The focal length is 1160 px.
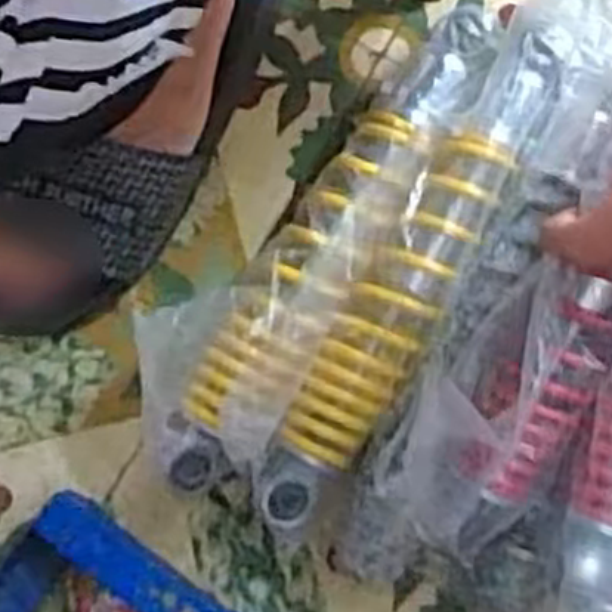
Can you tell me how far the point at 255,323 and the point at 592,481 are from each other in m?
0.19

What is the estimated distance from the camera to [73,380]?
2.223 feet

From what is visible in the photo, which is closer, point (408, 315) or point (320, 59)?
point (408, 315)

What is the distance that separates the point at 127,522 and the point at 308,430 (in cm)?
12.2

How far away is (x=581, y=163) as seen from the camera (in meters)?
0.62

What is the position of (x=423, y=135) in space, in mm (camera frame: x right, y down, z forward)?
(64, -94, 628)

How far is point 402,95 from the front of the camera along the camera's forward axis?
645 mm

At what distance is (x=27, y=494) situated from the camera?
0.67m

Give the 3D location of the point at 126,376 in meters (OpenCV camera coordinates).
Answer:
(-0.102, 0.039, 0.678)

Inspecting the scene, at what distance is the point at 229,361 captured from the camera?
0.62 metres

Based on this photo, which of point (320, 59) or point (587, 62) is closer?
point (587, 62)

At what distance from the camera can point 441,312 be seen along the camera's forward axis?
2.038 ft

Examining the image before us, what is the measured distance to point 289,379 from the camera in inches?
24.23

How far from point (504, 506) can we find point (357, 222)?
6.55 inches

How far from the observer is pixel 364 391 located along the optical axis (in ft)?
2.04

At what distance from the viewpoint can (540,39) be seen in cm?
60.7

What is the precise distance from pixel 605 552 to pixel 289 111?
30.7cm

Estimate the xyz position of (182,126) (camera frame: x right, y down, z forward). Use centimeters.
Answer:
(-6.9, -10.1, 65.0)

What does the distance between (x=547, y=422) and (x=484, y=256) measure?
0.10 metres

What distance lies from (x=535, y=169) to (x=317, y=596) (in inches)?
10.33
